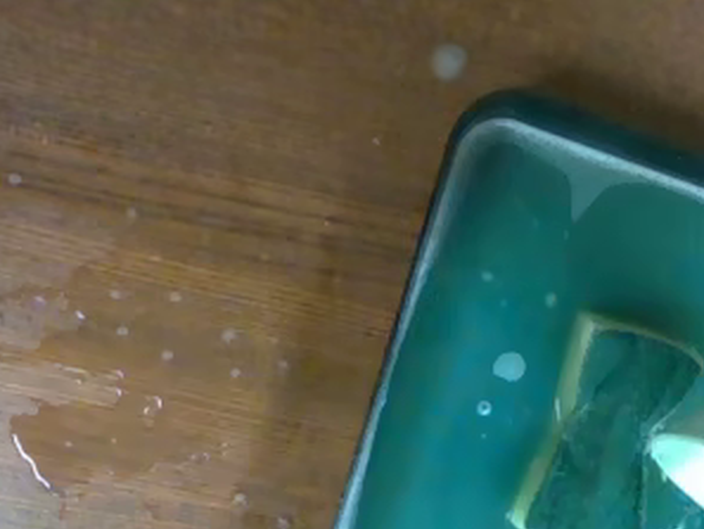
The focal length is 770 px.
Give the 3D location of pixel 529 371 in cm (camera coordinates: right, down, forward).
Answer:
(7.4, 4.5, 31.3)

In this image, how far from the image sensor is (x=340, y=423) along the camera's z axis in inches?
12.64

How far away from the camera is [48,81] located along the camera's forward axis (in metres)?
0.316

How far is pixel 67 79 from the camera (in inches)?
12.45

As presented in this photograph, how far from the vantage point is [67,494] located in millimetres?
324

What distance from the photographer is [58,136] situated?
1.040ft

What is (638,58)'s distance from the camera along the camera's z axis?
313mm

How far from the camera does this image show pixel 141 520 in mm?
324

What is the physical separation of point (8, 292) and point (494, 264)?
0.189 meters

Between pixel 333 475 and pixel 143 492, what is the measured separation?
2.99 inches

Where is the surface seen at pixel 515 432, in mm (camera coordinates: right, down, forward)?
(69, 71, 314)

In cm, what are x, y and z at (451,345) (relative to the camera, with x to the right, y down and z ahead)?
(4.1, 3.3, 31.3)

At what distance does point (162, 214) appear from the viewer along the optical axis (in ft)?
1.042

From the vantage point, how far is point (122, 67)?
0.316 metres

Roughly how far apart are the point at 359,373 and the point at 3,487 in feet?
0.480

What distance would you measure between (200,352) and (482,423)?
0.118 m

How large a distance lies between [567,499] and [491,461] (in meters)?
0.035

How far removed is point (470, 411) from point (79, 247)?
16.7 cm
